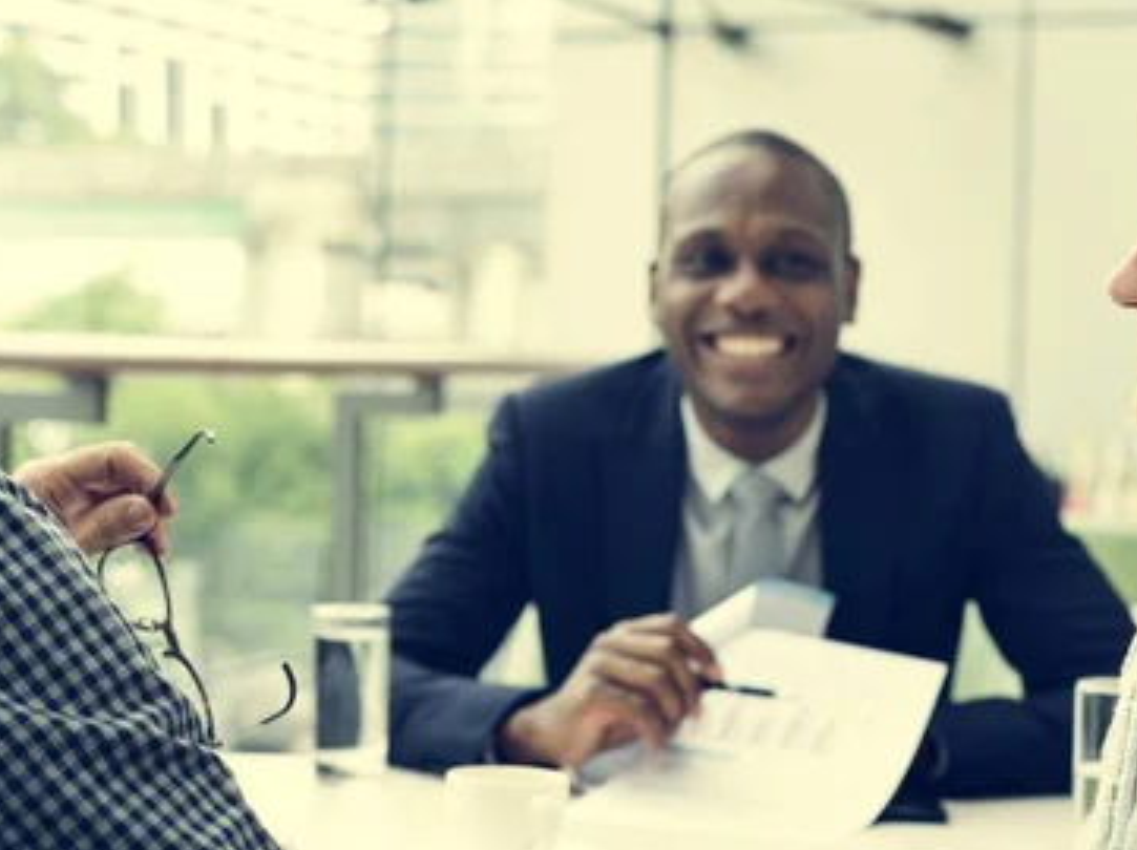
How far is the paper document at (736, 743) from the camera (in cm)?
212.5
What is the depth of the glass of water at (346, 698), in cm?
222.9
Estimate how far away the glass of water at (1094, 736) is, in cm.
192.3
